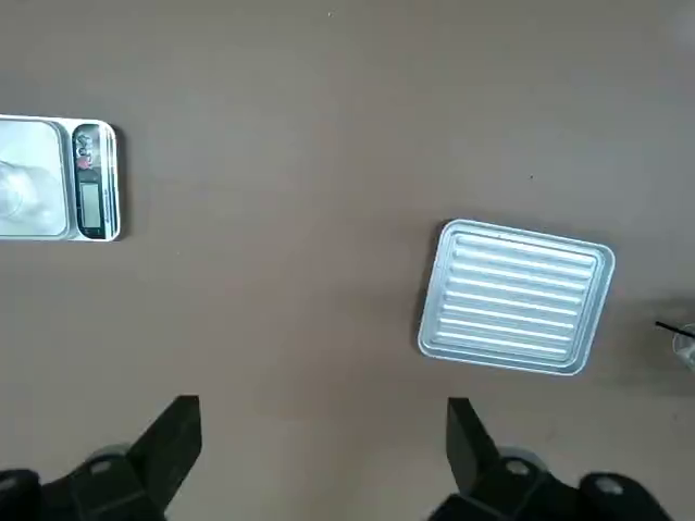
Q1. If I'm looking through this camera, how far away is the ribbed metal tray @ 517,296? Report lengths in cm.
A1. 59.9 cm

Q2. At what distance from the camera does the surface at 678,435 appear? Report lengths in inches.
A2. 26.0 in

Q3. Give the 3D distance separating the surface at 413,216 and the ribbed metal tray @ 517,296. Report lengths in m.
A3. 0.190 m

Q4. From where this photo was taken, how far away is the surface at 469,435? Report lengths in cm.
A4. 11.1 cm

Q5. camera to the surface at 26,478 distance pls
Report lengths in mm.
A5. 93 mm

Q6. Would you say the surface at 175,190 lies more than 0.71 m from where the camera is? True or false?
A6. false

